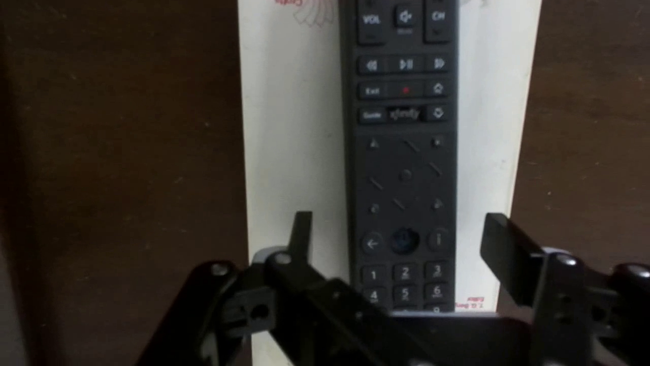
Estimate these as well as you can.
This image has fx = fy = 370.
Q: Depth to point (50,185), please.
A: 167 mm
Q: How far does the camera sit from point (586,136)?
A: 179 mm
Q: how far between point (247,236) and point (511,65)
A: 144 mm
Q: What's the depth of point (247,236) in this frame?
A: 180 mm
